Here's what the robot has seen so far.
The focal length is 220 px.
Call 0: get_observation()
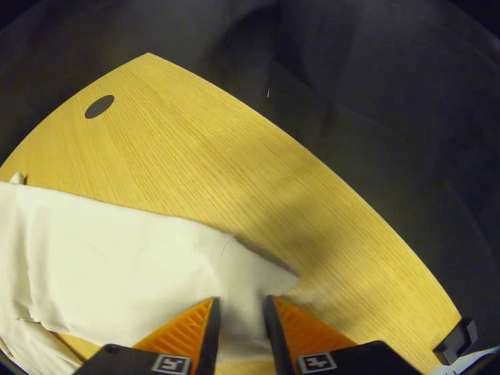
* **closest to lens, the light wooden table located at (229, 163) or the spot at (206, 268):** The spot at (206, 268).
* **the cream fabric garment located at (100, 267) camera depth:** 14 cm.
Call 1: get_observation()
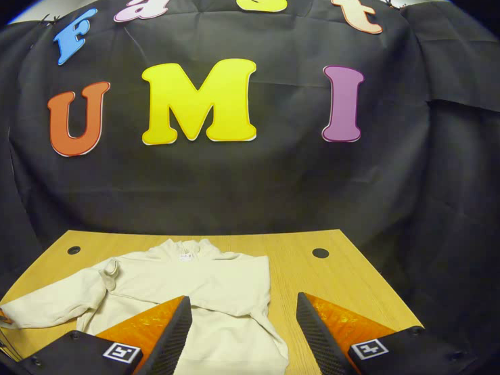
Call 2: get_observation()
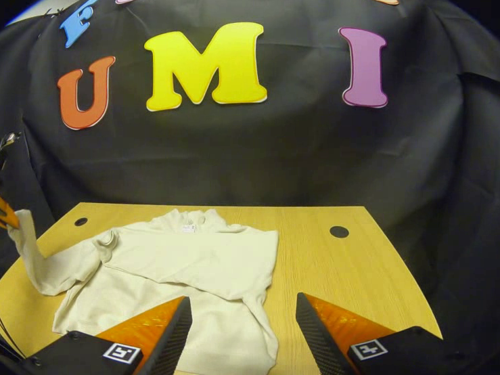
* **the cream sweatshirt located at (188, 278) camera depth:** 39 cm.
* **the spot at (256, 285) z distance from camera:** 38 cm.
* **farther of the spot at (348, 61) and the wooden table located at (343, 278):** The spot at (348, 61).
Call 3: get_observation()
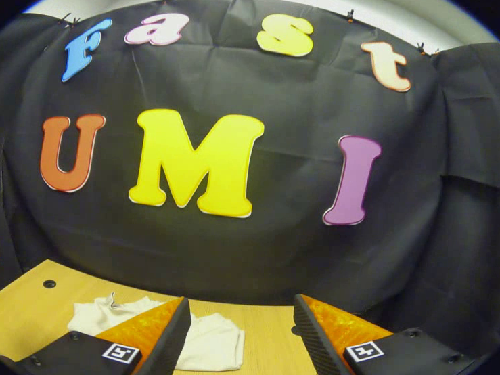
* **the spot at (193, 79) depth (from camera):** 56 cm.
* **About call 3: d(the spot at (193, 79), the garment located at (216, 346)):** 86 cm.
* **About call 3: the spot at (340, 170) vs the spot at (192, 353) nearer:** The spot at (192, 353).
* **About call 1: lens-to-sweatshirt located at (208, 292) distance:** 46 cm.
